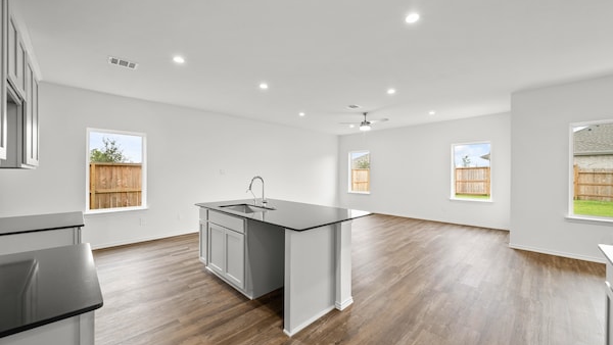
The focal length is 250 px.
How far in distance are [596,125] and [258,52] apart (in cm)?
488

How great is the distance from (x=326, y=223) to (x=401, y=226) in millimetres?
4453

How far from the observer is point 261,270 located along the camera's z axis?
2704mm

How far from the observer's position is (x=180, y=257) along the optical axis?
3860 millimetres

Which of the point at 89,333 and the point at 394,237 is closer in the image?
the point at 89,333

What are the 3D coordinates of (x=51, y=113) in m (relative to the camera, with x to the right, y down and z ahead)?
(-3.86, -0.89, 3.92)

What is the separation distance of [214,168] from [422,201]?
213 inches

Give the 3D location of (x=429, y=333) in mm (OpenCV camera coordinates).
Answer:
(1022, 1334, 2085)

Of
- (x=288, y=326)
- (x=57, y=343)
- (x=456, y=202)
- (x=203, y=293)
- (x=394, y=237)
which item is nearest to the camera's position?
(x=57, y=343)

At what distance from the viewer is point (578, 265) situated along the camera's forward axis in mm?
3472

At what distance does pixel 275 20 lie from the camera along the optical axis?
7.54ft

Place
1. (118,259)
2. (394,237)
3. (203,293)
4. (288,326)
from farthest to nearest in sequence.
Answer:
(394,237)
(118,259)
(203,293)
(288,326)

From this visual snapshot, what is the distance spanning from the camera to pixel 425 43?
264cm

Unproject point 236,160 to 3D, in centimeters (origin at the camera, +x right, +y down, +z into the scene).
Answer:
(-167, -28, 612)

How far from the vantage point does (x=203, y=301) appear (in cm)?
259

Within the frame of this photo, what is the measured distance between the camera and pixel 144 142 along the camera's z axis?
15.8 ft

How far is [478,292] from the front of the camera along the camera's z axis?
276 cm

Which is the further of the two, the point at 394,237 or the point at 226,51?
the point at 394,237

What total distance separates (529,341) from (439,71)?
303 centimetres

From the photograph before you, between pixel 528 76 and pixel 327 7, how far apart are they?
3264 millimetres

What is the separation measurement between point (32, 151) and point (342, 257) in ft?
9.66

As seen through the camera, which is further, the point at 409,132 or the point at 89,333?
the point at 409,132

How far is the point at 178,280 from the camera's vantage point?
10.1 feet
